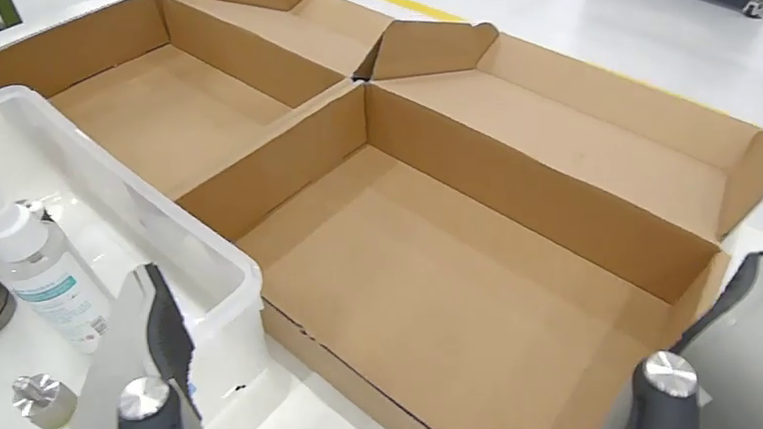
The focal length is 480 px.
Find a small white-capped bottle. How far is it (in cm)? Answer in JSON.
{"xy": [34, 258], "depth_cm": 25.0}
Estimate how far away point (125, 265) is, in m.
0.362
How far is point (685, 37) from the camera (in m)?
2.027
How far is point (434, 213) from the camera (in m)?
0.415
